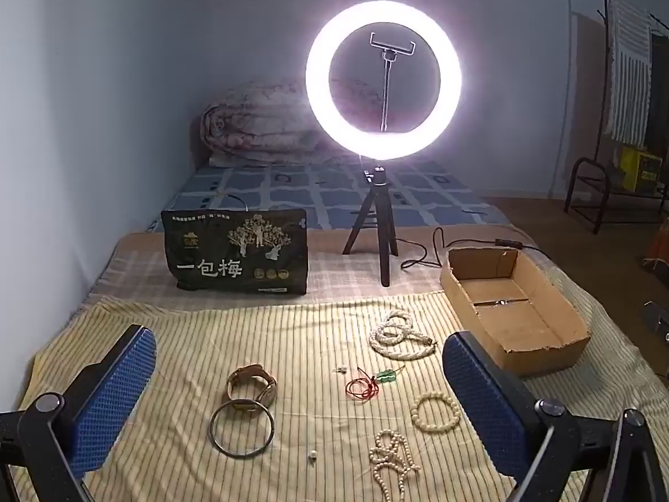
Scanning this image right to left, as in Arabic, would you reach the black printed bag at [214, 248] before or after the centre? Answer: after
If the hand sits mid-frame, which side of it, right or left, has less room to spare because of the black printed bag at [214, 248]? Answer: left
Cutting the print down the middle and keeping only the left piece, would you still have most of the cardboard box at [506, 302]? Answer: no
